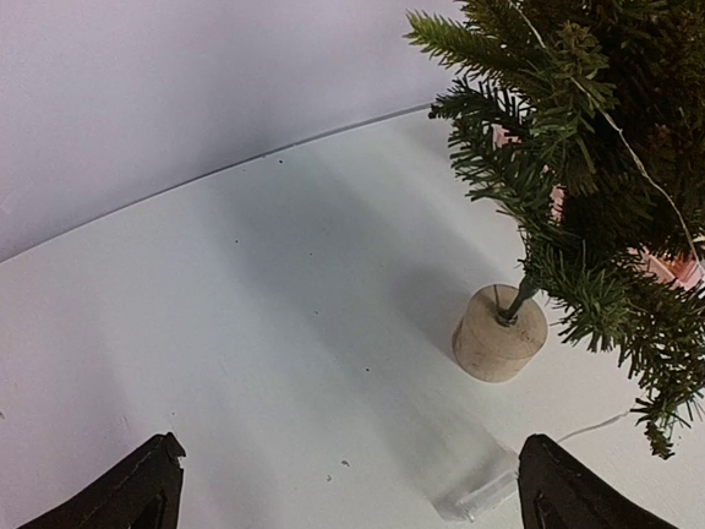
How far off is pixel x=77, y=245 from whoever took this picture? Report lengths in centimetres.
40.2
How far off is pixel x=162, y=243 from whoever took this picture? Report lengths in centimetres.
41.5
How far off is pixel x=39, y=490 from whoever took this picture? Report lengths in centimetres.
24.1
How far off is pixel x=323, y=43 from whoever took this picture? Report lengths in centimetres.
47.5
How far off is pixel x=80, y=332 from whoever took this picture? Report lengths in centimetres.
33.8
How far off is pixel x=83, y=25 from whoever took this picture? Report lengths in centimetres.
29.4
